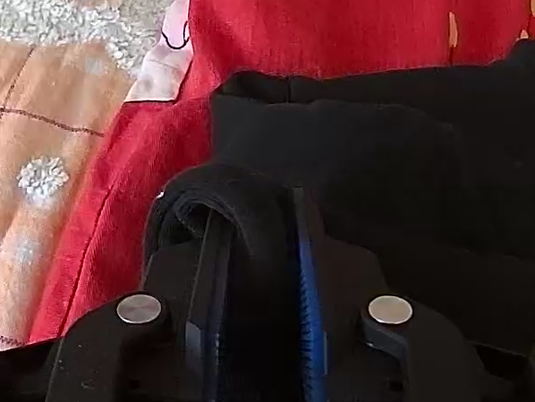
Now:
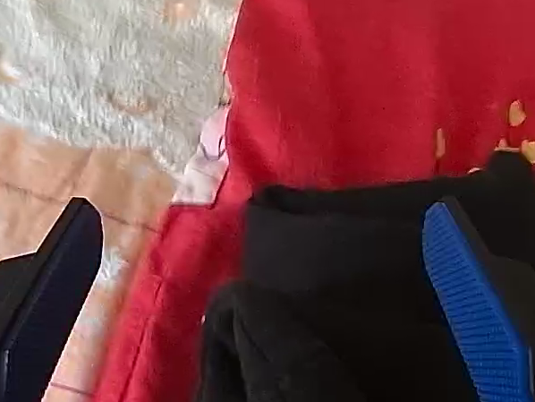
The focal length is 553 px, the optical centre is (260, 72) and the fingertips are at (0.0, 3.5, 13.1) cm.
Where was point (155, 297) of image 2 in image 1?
[97, 216]
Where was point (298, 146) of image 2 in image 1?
[279, 29]
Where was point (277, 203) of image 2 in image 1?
[251, 92]
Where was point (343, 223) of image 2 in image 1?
[332, 110]
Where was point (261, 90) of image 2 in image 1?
out of view
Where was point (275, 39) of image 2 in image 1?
out of view
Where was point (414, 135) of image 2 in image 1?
[421, 21]
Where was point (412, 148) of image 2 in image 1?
[420, 34]
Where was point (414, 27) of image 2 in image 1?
out of view
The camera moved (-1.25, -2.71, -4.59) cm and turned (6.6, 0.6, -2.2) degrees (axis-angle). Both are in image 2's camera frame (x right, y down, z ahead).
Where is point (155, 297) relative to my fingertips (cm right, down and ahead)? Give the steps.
In image 1: (97, 216)
Lens distortion: significant, but it mostly cancels in the depth
Without the rotation = (97, 216) rotated by (-6.6, -0.6, 2.2) degrees = (78, 280)
Disparity in x = 78 − 155 = -77 px
Pixels from centre = 78 − 260 = -182 px
Depth = (focal length × move right − pixels from centre × move ahead) ÷ disparity = (553 × (-1.25) − (-182) × (-4.59)) ÷ (-77) = (-691.25 − 835.38) ÷ (-77) = -1526.63 ÷ (-77) = 19.8 cm
Right of the camera ≈ -4.1 cm
Down from the camera ≈ 8.7 cm
From the fingertips = (right, down, depth) − fingertips = (-4.1, 8.7, 19.8) − (0.0, 3.5, 13.1) = (-4.1, 5.2, 6.7) cm
Is that point where the fingertips would close? no
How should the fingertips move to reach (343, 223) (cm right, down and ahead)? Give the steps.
In image 1: (332, 110)
Lens distortion: too large to triangulate
Depth by eye ≈ 20.9 cm
Right of the camera ≈ 3.2 cm
Down from the camera ≈ 5.9 cm
From the fingertips = (right, down, depth) − fingertips = (3.2, 5.9, 20.9) − (0.0, 3.5, 13.1) = (3.2, 2.4, 7.8) cm
Is that point where the fingertips would close? no
